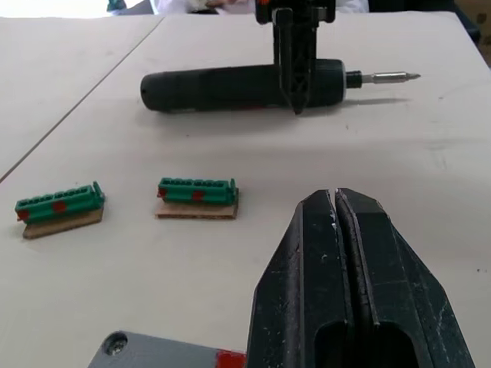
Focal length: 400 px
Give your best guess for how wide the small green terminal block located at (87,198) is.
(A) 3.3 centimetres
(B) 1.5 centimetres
B
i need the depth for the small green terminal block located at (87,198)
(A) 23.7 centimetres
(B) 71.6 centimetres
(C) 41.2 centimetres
A
